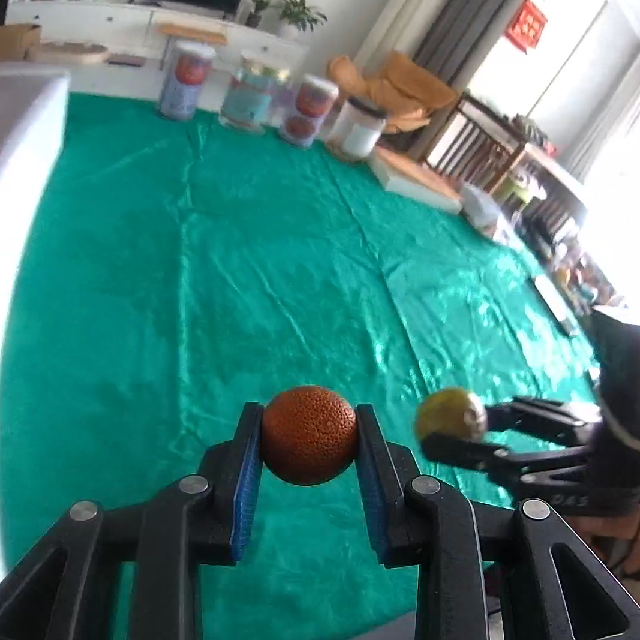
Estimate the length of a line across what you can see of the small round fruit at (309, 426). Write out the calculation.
Actual size ≈ 3.1 cm
Opposite edges: (309, 385), (309, 486)
Size in pixels = 486 − 385 = 101 px
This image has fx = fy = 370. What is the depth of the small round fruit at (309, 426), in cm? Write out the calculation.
Depth = focal length × actual size / size in pixels = 370 × 3.1 / 101 = 11.4 cm
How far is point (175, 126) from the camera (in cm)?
47.8
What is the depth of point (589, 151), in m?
2.423
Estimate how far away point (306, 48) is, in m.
2.282
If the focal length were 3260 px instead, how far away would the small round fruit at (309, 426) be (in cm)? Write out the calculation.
Depth = focal length × actual size / size in pixels = 3260 × 3.1 / 101 = 100.1 cm
